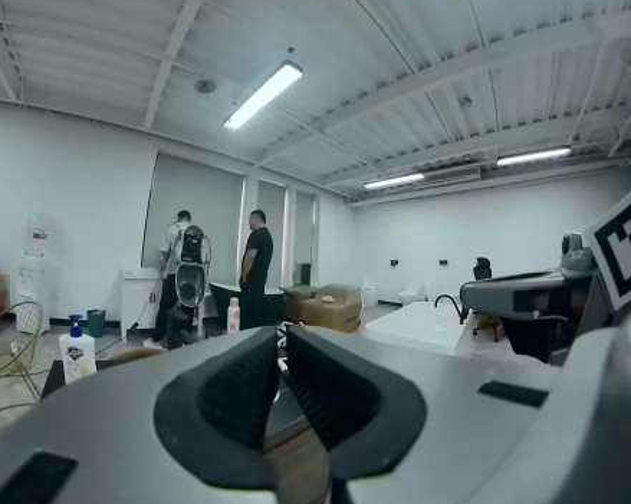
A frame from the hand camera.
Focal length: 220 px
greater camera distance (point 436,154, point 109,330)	point 436,154
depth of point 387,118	7.8 feet
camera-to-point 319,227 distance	15.5 feet
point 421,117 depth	7.5 feet
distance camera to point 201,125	7.8 feet
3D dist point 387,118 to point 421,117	1.4 feet
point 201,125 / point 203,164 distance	2.3 feet
